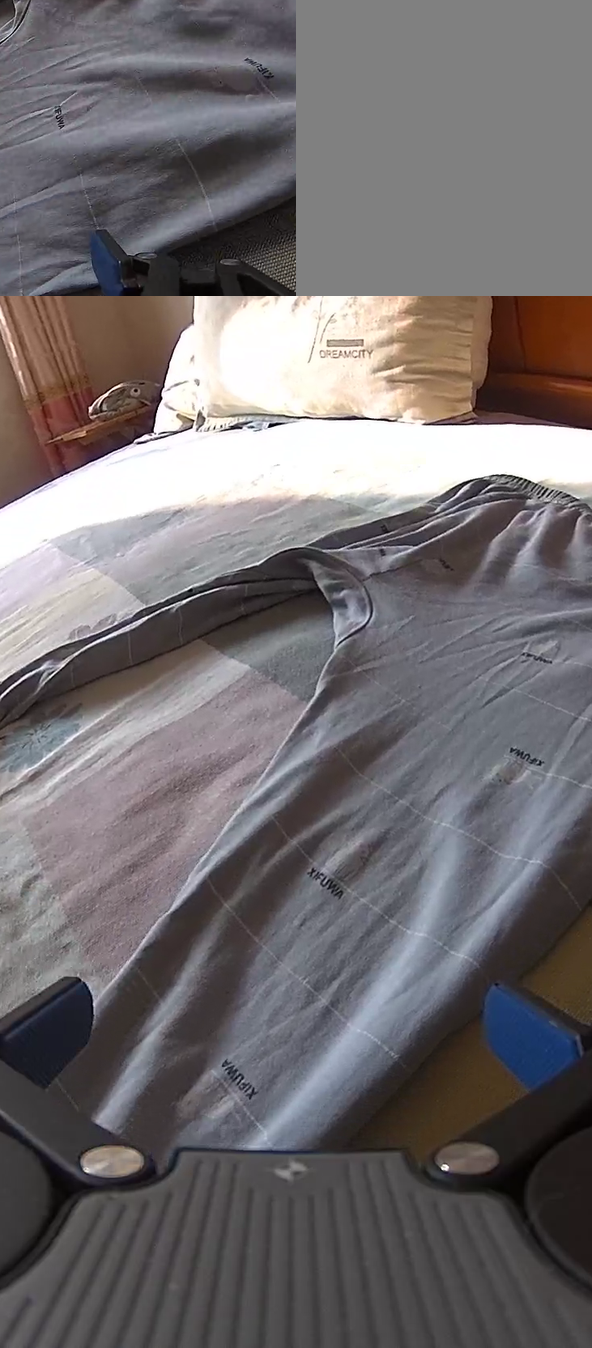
Q: Report the depth value at the pants at (129, 69). Give it in cm. Say it as you would aloud.
A: twenty-one centimetres
Q: Report the depth value at the surface at (200, 17). Give it in cm. Say it as you would aloud.
A: twenty-one centimetres
Q: Report the depth value at the surface at (57, 146). Give it in cm. Say it as you would aloud.
A: twenty centimetres
Q: Report the depth value at the surface at (3, 63). Give it in cm. Say it as you would aloud.
A: twenty-six centimetres
Q: Report the depth value at the surface at (252, 238). Give it in cm. Say it as you would aloud.
A: fourteen centimetres
Q: Report the depth value at the surface at (286, 120). Give it in cm. Say it as you would aloud.
A: sixteen centimetres
Q: How far are the pants at (129, 69) and the surface at (57, 146) from each other? Give it in cm. Say it as you would aloud.
A: six centimetres
Q: Which is nearest the camera out of the surface at (256, 294) and the surface at (263, 11)?
A: the surface at (256, 294)
